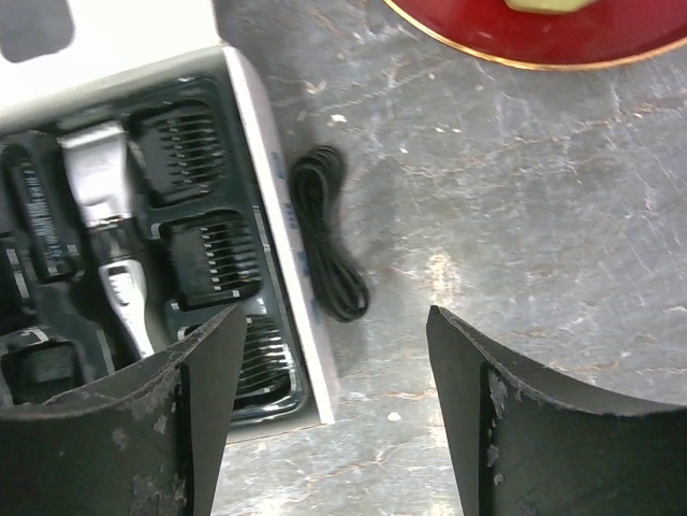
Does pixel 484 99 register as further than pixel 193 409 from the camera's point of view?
Yes

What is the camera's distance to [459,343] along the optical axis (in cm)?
11.0

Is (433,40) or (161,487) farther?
(433,40)

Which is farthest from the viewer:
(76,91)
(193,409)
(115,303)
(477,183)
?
(477,183)

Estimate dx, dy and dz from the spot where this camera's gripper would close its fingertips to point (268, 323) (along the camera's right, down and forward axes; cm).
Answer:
(-3.8, 1.4, 8.2)

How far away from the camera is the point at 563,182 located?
262mm

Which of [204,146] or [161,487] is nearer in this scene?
[161,487]

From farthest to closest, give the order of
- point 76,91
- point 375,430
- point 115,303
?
1. point 375,430
2. point 115,303
3. point 76,91

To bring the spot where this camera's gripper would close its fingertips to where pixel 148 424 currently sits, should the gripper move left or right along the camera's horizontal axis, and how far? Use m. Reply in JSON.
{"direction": "left", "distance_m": 0.033}

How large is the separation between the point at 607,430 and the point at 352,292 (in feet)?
0.725

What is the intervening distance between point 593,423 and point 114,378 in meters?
0.086

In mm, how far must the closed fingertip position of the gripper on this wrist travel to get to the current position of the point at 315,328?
91

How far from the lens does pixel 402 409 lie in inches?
11.38

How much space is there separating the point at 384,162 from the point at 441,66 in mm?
68

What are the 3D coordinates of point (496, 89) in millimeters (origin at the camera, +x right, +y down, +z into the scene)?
(96, -104, 258)

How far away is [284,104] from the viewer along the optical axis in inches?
10.58

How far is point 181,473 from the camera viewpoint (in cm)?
9.0

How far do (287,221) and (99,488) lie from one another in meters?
0.175

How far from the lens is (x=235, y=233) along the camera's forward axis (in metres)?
0.228

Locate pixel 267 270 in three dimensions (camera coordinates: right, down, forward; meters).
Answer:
(-0.040, 0.006, 0.226)

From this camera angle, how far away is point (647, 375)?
0.896 feet

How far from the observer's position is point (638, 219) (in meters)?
0.261

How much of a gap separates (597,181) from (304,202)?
0.184 m

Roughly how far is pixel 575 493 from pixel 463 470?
2.04 inches

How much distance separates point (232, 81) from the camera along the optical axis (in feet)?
0.690

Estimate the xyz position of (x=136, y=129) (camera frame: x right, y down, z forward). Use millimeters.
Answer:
(-113, -71, 229)

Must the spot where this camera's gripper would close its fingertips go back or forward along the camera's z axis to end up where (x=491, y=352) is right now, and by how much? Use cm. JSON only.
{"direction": "back", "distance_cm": 4.8}
